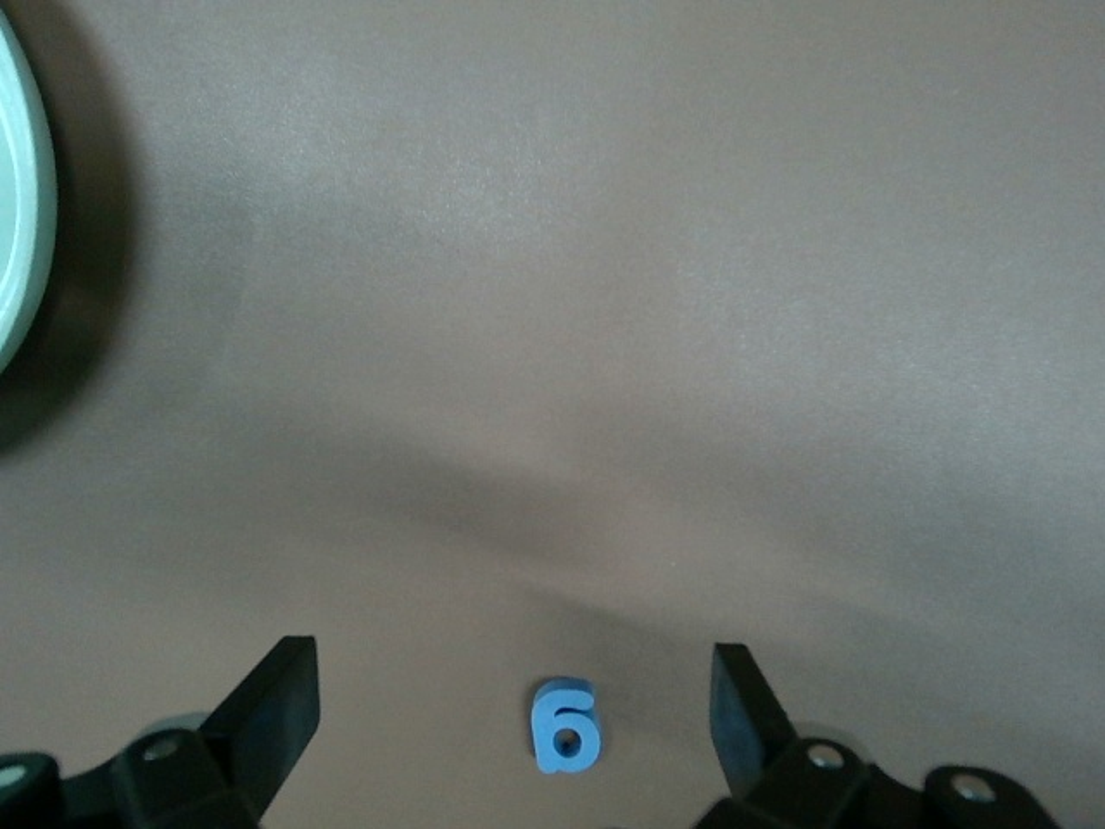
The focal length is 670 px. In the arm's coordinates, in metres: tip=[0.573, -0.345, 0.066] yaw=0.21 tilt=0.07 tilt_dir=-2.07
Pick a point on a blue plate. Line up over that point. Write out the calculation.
Blue plate: pixel (28, 180)
Spot straight below the gripper: (538, 569)
Offset right in the picture ≈ -0.143 m
Offset up in the picture ≈ 0.129 m
Picture right, in the arm's axes = (cos(yaw), sin(yaw)) = (cos(0.21), sin(0.21)) = (0.978, 0.208)
Picture up, in the arm's axes = (-sin(yaw), cos(yaw)) = (-0.208, 0.978)
Move = offset right · picture right + offset up · picture up = -0.143 · (0.978, 0.208) + 0.129 · (-0.208, 0.978) = (-0.167, 0.096) m
New position = tip + move = (0.573, -0.345) + (-0.167, 0.096) = (0.406, -0.249) m
Distance to move = √((-0.167)² + 0.096²) = 0.193 m
Already lined up (within 0.02 m)? 0.193 ≥ 0.02, so no
